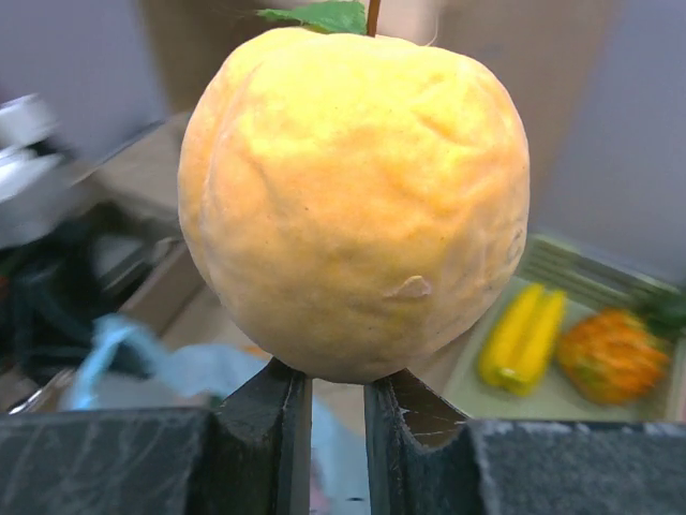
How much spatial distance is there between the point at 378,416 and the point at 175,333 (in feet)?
1.948

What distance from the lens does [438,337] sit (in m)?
0.092

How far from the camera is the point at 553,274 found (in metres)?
0.637

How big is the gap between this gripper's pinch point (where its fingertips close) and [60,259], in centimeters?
20.3

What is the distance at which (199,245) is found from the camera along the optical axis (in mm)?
96

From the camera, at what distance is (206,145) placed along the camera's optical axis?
0.092 meters

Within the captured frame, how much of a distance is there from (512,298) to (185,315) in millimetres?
446

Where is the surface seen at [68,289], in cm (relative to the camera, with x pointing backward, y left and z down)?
(-27.5, 16.3, 1.9)

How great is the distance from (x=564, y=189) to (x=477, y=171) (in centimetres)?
54.8

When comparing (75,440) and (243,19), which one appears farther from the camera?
(243,19)

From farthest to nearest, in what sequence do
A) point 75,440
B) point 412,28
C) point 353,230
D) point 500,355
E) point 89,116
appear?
point 89,116
point 500,355
point 412,28
point 353,230
point 75,440

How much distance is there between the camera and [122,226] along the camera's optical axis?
0.639 m

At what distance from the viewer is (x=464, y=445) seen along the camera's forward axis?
0.034 m

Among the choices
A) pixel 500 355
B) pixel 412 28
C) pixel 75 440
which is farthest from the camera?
pixel 500 355

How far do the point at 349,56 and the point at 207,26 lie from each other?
52.5cm

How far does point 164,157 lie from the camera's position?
868mm

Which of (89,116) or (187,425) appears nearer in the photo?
(187,425)

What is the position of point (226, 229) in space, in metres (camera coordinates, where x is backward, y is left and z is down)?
(-0.084, 0.021, -0.005)

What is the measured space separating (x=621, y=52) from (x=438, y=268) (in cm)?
47.9

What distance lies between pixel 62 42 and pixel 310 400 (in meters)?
0.909

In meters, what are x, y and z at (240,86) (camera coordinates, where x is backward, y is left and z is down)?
(-0.087, 0.019, -0.032)

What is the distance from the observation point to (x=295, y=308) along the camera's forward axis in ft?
0.275

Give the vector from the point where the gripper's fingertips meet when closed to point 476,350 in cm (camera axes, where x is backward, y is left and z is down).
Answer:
(-39.3, -15.7, 8.0)

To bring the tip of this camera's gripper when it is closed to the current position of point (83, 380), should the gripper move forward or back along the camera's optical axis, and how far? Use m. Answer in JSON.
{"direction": "forward", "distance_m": 0.131}

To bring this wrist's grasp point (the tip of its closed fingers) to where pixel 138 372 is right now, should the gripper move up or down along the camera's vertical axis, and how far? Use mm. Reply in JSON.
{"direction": "down", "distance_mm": 50}

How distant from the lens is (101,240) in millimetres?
628

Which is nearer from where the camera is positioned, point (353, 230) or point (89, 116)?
point (353, 230)
